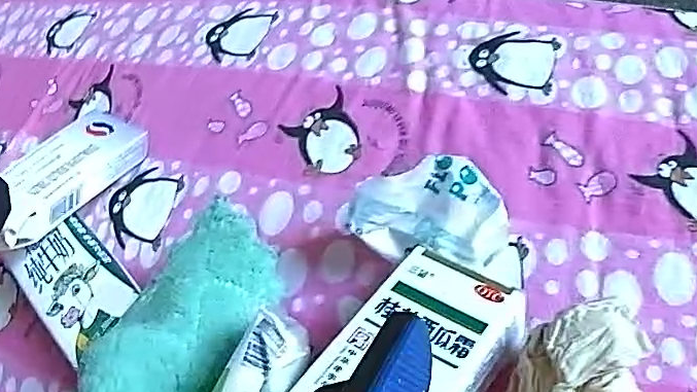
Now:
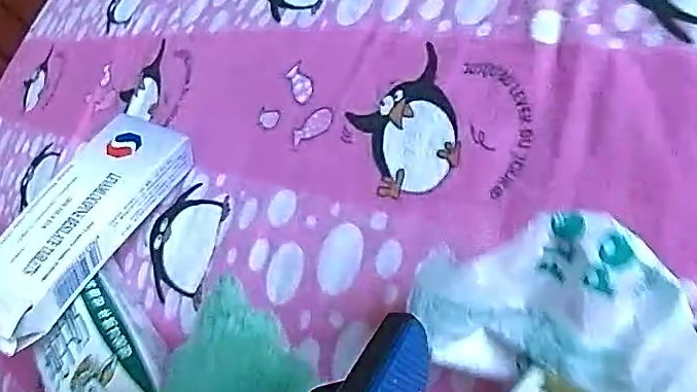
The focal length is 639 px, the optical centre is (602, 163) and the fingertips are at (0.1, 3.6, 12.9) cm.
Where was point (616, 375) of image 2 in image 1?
[464, 251]
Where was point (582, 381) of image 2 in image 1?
[445, 253]
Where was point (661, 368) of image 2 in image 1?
[490, 247]
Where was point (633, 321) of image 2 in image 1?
[475, 219]
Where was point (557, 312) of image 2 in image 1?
[434, 212]
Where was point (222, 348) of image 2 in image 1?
[213, 239]
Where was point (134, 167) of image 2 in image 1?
[109, 143]
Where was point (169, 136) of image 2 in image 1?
[133, 129]
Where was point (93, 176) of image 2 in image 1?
[77, 144]
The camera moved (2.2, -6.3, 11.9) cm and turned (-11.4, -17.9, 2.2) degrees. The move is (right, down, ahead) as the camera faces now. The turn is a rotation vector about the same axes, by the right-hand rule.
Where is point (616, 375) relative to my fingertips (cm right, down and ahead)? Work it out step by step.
Match in image 1: (464, 251)
Lens distortion: small
Without the rotation = (464, 251) rotated by (11.4, 17.9, -2.2) degrees = (668, 123)
Parallax in y = 123 - 375 = -252 px
Pixels from centre = 123 - 163 = -40 px
Depth = (focal length * move down - pixels from centre * move ahead) / parallax = (639 * (-6.3) - (-40) * 11.9) / (-252) = (-4025.7 - (-476)) / (-252) = -3549.7 / (-252) = 14.1 cm
Right of the camera ~ 0.3 cm
Down from the camera ~ 4.9 cm
Offset = (right, down, depth) - fingertips = (0.3, 4.9, 14.1) - (0.1, 3.6, 12.9) = (0.2, 1.3, 1.2) cm
Between the fingers? maybe
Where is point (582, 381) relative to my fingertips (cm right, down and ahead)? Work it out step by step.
Match in image 1: (445, 253)
Lens distortion: small
Without the rotation = (445, 253) rotated by (11.4, 17.9, -2.2) degrees = (650, 126)
Parallax in y = 126 - 381 = -255 px
Pixels from centre = 126 - 163 = -37 px
Depth = (focal length * move down - pixels from centre * move ahead) / parallax = (639 * (-6.3) - (-37) * 11.9) / (-255) = (-4025.7 - (-440.3)) / (-255) = -3585.4 / (-255) = 14.1 cm
Right of the camera ~ -0.5 cm
Down from the camera ~ 5.0 cm
Offset = (right, down, depth) - fingertips = (-0.5, 5.0, 14.1) - (0.1, 3.6, 12.9) = (-0.6, 1.4, 1.2) cm
Between the fingers? maybe
